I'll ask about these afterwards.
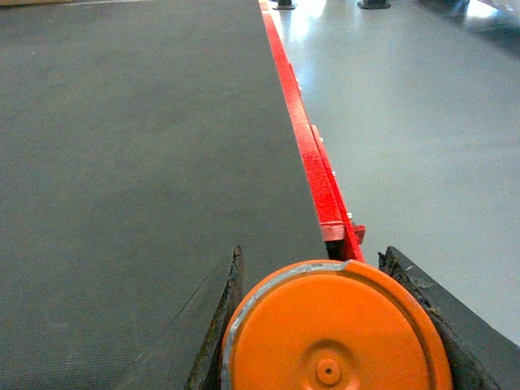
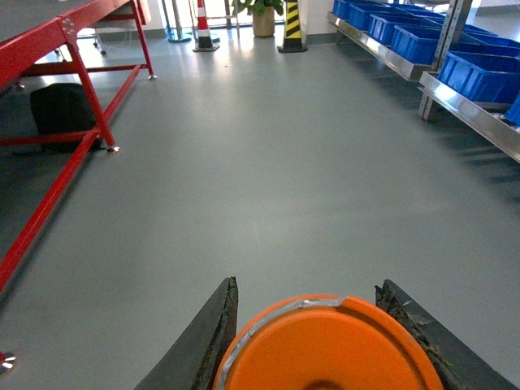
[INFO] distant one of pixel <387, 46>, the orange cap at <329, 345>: pixel <387, 46>
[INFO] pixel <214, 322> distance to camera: 74 mm
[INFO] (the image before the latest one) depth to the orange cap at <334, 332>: 65 mm
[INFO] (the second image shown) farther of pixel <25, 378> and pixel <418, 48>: pixel <418, 48>
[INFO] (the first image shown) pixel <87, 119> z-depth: 556 mm
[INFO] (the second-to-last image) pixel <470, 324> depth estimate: 66 mm
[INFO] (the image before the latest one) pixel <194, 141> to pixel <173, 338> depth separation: 428 mm
